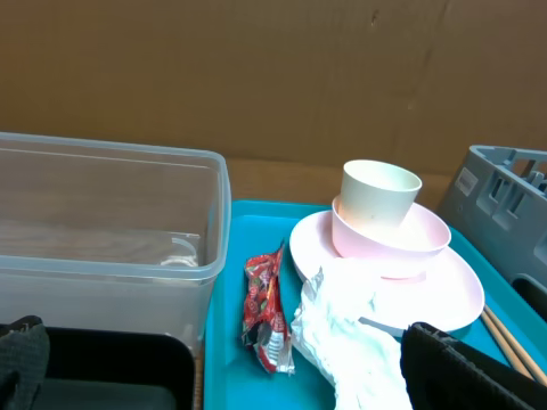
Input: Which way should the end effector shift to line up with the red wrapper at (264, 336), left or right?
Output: Right
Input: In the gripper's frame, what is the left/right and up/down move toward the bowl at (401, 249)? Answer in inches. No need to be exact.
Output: Right by 6 inches, down by 5 inches
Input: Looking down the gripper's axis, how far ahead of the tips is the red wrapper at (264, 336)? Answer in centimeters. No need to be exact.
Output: 13 centimeters
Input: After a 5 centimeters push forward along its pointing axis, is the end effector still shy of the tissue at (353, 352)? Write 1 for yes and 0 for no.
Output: 1
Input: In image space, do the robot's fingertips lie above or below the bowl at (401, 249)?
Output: Below
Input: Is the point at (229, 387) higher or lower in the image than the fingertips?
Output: Lower
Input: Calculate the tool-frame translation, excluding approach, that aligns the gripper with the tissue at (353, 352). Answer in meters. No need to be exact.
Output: Right by 0.09 meters, down by 0.12 meters
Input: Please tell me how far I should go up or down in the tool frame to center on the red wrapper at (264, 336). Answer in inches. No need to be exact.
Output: Down by 5 inches
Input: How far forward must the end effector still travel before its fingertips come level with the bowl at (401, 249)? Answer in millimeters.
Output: 220 millimeters
